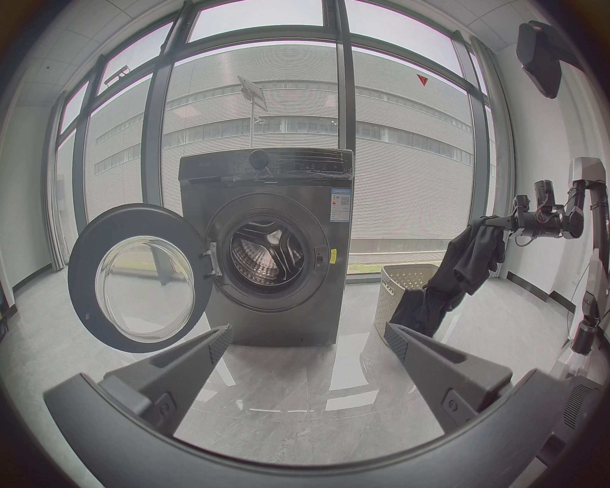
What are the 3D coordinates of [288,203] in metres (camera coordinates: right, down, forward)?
(-0.051, -0.131, 0.519)

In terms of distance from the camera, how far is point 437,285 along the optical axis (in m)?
0.523

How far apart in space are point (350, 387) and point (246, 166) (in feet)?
2.925

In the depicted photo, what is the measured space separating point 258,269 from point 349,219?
37.7 centimetres

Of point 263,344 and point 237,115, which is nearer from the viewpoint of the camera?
point 263,344

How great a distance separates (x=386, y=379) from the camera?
525mm

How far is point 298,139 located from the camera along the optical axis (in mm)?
1019

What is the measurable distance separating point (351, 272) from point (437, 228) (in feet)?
3.033

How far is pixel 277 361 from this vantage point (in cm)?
64.0

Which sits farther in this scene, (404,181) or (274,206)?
(404,181)

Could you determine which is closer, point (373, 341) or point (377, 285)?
point (373, 341)

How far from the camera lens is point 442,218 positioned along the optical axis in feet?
4.096

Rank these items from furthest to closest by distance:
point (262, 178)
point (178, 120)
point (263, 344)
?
point (178, 120) > point (263, 344) > point (262, 178)

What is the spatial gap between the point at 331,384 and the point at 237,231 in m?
0.699

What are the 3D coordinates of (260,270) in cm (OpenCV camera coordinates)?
(-16.7, 10.1, 61.1)

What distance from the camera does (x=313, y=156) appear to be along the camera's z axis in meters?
0.476

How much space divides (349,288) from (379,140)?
45.58 inches

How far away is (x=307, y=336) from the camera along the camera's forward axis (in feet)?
2.259

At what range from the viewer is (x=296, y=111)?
96.3cm

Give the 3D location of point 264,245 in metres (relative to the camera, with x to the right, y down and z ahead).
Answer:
(-0.141, 0.004, 0.576)

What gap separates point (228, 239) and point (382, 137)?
1257 millimetres

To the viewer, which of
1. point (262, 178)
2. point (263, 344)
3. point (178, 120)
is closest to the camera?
point (262, 178)

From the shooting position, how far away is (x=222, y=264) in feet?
1.880
